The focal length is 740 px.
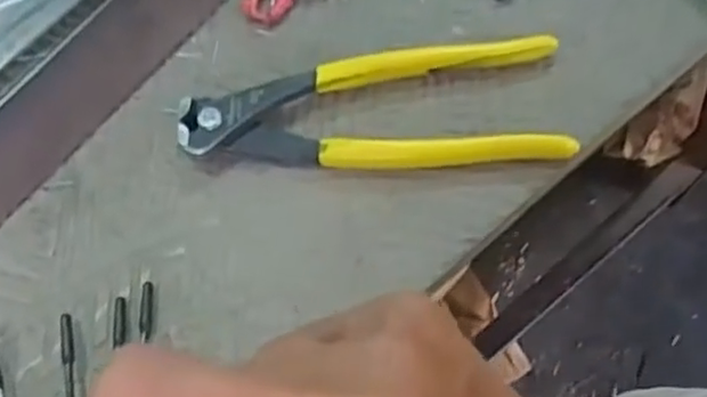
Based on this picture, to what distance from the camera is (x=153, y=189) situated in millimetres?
320

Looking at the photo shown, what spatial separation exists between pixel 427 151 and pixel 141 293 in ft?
0.428

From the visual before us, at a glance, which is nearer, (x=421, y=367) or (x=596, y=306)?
(x=421, y=367)

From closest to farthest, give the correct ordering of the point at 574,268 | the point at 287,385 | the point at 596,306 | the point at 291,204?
the point at 287,385, the point at 291,204, the point at 574,268, the point at 596,306

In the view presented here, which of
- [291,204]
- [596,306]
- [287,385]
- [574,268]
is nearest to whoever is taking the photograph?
[287,385]

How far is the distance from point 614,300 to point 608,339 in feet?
0.195

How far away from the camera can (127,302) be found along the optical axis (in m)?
0.298

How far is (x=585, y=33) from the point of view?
0.338 m

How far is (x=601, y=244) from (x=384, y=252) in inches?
30.44

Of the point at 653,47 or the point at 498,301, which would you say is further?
the point at 498,301

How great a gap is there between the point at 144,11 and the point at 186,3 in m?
0.021

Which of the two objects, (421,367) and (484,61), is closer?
(421,367)

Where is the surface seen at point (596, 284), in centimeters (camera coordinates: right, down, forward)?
(36.8, 13.0, 112.0)

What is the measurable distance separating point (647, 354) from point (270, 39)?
3.040 feet

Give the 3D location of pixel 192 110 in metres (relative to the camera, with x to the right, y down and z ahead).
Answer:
(-0.070, -0.038, 0.319)

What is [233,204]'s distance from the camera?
1.036ft

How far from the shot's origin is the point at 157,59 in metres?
0.347

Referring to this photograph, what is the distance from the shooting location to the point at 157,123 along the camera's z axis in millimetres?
334

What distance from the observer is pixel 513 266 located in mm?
1146

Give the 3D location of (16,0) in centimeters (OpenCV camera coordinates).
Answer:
(-16.7, -9.8, 36.8)

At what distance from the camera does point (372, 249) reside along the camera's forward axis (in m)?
0.301

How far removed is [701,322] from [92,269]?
101.9cm

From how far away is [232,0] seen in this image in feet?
1.184
